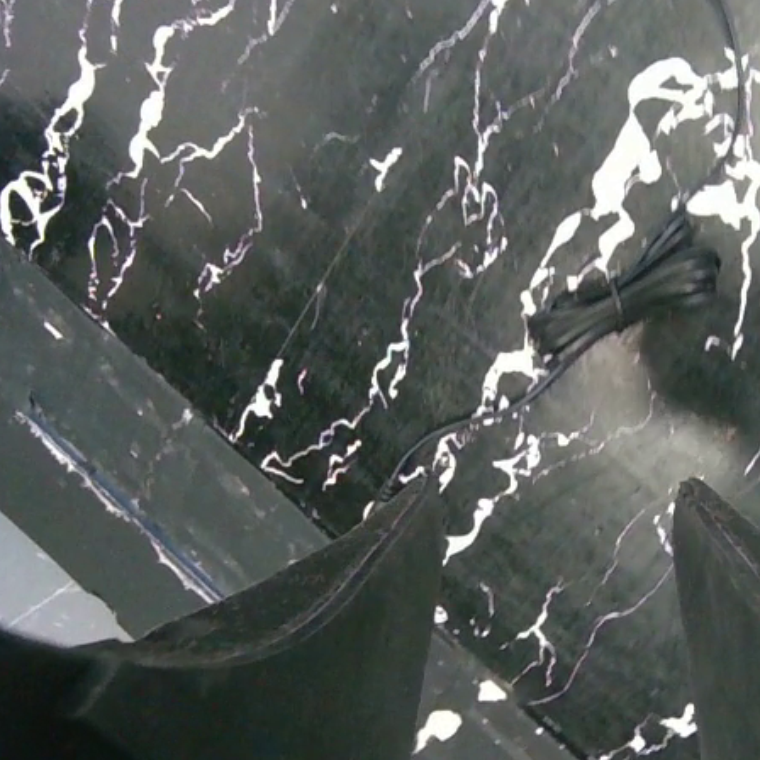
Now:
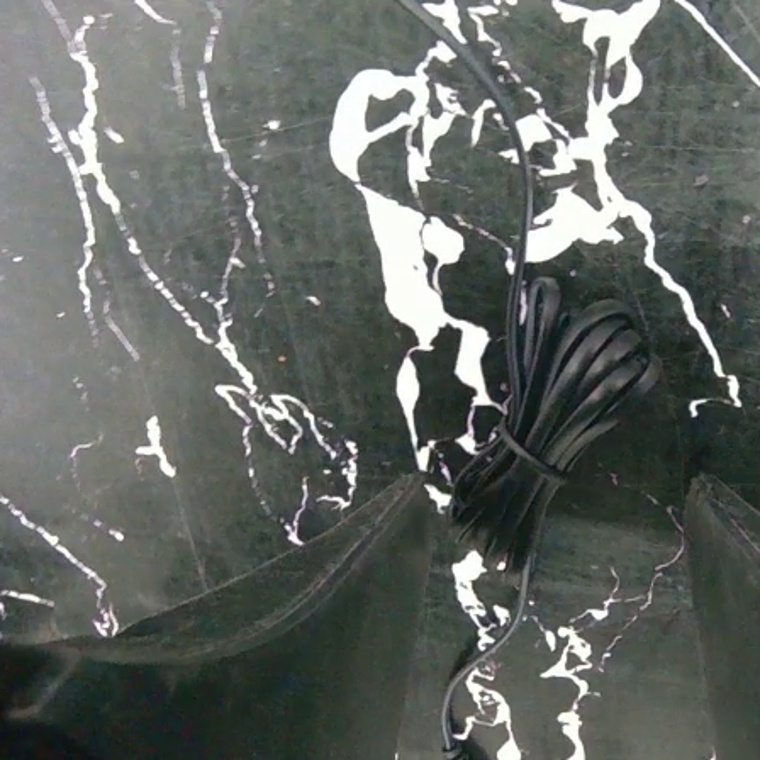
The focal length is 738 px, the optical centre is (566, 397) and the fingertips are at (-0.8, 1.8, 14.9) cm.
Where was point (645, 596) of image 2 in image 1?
[599, 443]
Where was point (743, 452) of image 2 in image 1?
[717, 385]
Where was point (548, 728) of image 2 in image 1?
[466, 505]
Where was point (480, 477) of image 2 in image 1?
[564, 306]
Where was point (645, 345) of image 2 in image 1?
[713, 283]
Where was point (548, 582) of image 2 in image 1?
[549, 399]
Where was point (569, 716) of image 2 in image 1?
[486, 504]
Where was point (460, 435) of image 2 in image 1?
[572, 275]
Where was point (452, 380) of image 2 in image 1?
[593, 243]
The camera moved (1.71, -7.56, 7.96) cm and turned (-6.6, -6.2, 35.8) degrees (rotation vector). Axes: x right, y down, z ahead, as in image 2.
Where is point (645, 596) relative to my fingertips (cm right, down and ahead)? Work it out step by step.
Match in image 1: (599, 443)
Lens distortion: small
Corrected for the turn = (599, 443) rotated by (6.6, 6.2, -35.8) degrees = (670, 311)
Shift in y = 311 - 596 = -285 px
Pixels from centre = 311 - 397 = -86 px
Depth = (focal length × move down - pixels from centre × move ahead) / shift = (738 × (-7.56) - (-86) × 7.96) / (-285) = (-5579.28 - (-684.56)) / (-285) = -4894.72 / (-285) = 17.2 cm
Right of the camera = (x - centre x) × depth / focal length = (645 - 566) × 17.2 / 738 = 1.8 cm
Down from the camera = (y - centre y) × depth / focal length = (596 - 397) × 17.2 / 738 = 4.6 cm
Offset = (right, down, depth) - fingertips = (1.8, 4.6, 17.2) - (-0.8, 1.8, 14.9) = (2.6, 2.8, 2.3) cm
Between the fingers? no
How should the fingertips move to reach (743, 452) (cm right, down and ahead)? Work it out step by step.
Match in image 1: (717, 385)
Lens distortion: small
Corrected for the turn = (717, 385) rotated by (6.6, 6.2, -35.8) degrees = (736, 188)
Shift in y = 188 - 452 = -264 px
Pixels from centre = 188 - 397 = -209 px
Depth = (focal length × move down - pixels from centre × move ahead) / shift = (738 × (-7.56) - (-209) × 7.96) / (-264) = (-5579.28 - (-1663.64)) / (-264) = -3915.64 / (-264) = 14.8 cm
Right of the camera = (x - centre x) × depth / focal length = (743 - 566) × 14.8 / 738 = 3.5 cm
Down from the camera = (y - centre y) × depth / focal length = (452 - 397) × 14.8 / 738 = 1.1 cm
Offset = (right, down, depth) - fingertips = (3.5, 1.1, 14.8) - (-0.8, 1.8, 14.9) = (4.3, -0.7, -0.1) cm
Between the fingers? maybe
